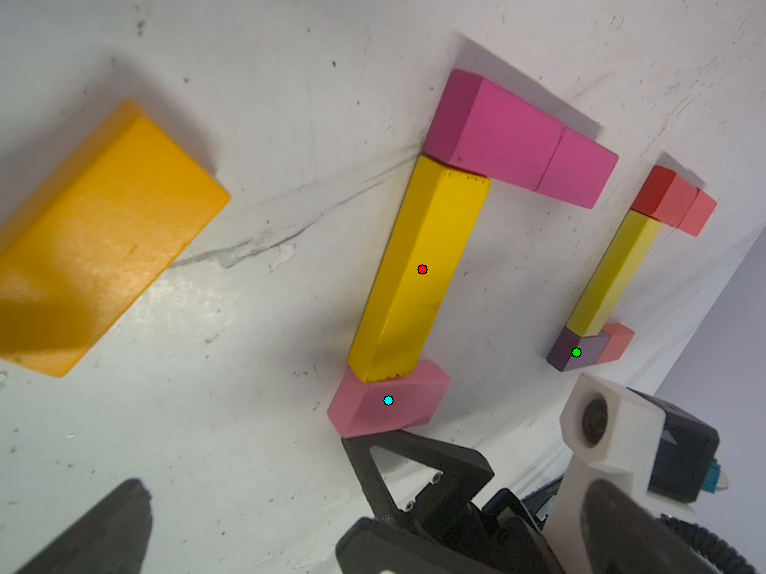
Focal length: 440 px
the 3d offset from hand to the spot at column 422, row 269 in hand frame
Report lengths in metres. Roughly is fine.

Right by 0.02 metres, up by 0.01 metres, forward by 0.09 metres.

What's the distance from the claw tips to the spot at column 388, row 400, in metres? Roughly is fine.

0.10 metres.

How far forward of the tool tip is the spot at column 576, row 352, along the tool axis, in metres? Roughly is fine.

0.19 metres.

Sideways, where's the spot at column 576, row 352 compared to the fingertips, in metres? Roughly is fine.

Right by 0.15 metres.

